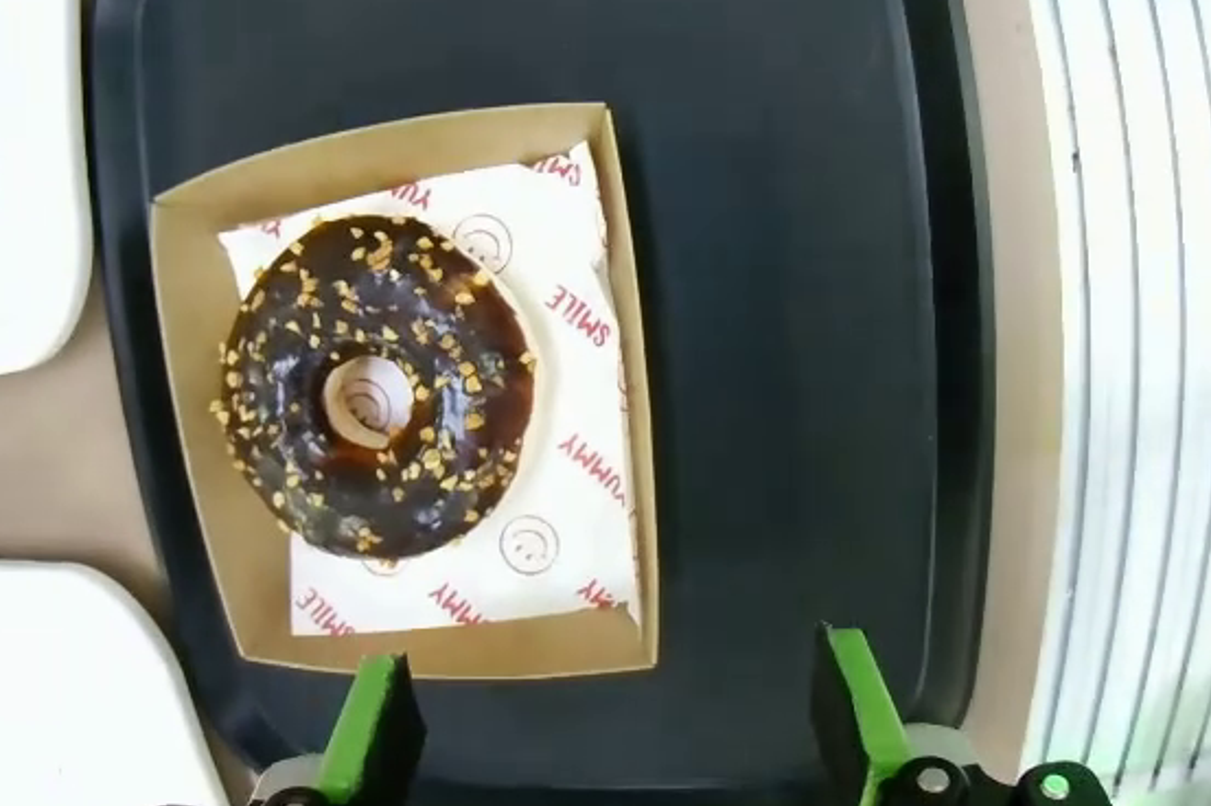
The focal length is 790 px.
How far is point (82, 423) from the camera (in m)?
0.276
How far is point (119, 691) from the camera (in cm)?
29.1
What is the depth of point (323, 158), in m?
0.211
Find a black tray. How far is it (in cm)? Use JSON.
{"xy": [767, 40], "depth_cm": 20.0}
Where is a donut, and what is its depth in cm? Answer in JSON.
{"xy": [388, 478], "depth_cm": 21.9}
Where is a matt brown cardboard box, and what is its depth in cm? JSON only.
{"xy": [349, 165], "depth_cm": 21.3}
